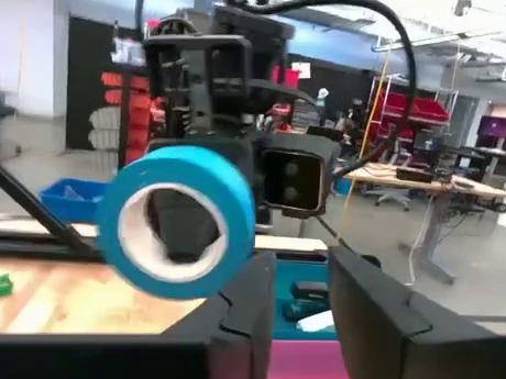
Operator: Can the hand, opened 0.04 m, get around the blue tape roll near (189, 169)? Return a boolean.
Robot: False
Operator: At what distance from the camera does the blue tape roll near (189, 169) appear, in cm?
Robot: Looks like 13.1 cm.
